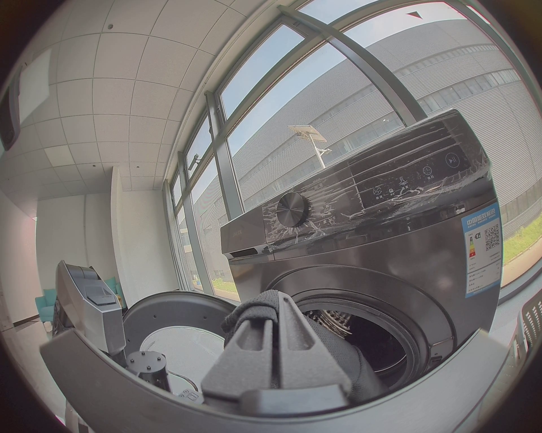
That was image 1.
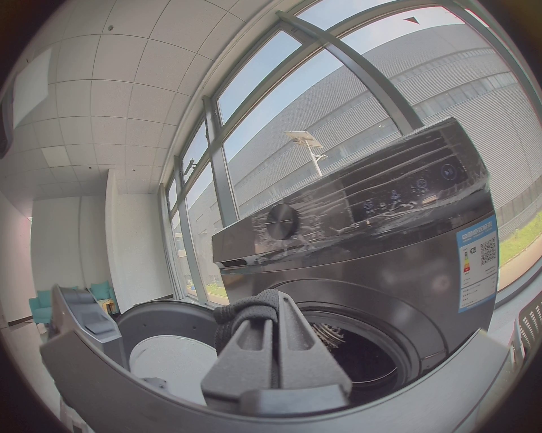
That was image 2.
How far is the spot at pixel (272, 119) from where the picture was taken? approx. 43.4 inches
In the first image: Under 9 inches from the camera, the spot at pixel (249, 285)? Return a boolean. false
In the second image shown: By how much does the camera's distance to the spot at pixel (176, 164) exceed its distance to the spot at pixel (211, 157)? approx. 44.3 inches
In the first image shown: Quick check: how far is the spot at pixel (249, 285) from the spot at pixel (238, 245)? approx. 4.5 inches
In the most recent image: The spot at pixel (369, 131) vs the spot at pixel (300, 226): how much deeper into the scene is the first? approx. 16.7 inches
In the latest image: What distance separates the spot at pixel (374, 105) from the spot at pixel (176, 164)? approx. 128.4 inches
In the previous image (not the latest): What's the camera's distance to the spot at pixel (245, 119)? approx. 53.4 inches
